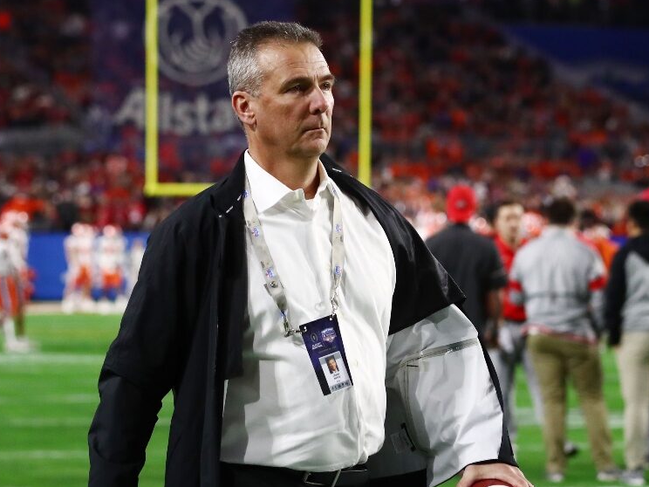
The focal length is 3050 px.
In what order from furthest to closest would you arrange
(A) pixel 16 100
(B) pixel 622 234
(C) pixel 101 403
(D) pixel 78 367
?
(A) pixel 16 100 > (B) pixel 622 234 > (D) pixel 78 367 > (C) pixel 101 403

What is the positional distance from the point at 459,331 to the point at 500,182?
219 ft

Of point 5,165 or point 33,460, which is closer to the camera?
point 33,460

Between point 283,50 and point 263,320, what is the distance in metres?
0.62

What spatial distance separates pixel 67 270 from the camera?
65680 millimetres

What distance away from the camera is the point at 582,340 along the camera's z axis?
19.3 m

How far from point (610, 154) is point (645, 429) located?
200ft

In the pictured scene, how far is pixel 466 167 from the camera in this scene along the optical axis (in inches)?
2993

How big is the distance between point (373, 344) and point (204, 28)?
2937 centimetres

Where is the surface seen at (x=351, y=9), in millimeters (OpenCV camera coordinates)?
(359, -3064, 39935)

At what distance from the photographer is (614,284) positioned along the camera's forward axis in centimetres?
1900

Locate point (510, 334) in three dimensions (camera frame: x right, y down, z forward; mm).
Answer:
(1371, 671, 22457)

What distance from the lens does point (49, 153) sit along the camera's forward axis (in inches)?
2884

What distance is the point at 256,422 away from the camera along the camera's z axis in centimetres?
667

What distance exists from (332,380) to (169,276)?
0.44 m

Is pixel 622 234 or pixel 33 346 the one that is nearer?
pixel 33 346

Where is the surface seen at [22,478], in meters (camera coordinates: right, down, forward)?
(-1.95, 1.51, 19.69)

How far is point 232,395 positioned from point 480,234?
46.9 feet

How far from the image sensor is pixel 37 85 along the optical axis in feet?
254

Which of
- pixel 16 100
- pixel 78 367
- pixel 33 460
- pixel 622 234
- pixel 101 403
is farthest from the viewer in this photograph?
pixel 16 100

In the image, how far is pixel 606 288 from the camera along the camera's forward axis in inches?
751

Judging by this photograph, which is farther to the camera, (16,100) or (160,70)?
(16,100)

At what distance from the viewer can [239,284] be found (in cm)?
660
